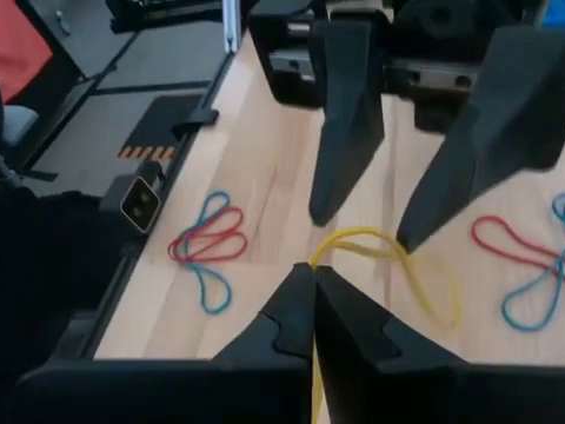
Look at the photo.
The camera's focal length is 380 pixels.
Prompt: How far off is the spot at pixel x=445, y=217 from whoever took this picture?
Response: 12.1 centimeters

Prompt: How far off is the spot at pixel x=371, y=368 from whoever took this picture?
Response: 6.0 centimeters

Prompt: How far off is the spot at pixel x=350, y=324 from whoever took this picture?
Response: 7.1 centimeters

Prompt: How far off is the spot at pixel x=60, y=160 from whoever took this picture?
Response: 200.6 centimeters

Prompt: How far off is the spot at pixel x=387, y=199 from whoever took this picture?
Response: 34.0 centimeters

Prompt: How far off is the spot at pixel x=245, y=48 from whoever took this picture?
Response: 56.5 centimeters

